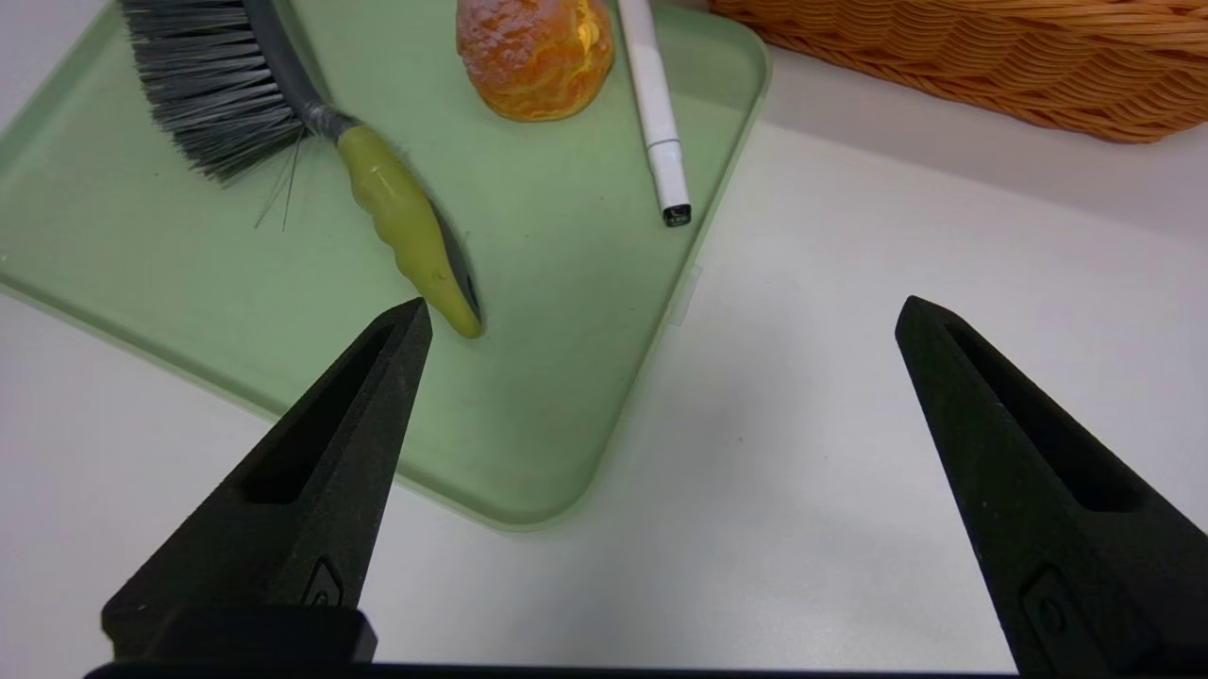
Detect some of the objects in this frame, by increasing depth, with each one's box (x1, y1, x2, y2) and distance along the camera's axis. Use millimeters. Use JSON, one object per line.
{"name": "brown wicker basket", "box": [710, 0, 1208, 142], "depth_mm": 226}
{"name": "bread roll", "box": [457, 0, 614, 122], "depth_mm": 274}
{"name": "white marker pen", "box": [618, 0, 691, 226], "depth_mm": 280}
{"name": "green handled brush", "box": [121, 0, 482, 338], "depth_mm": 293}
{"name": "green tray", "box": [0, 0, 770, 530], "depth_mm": 321}

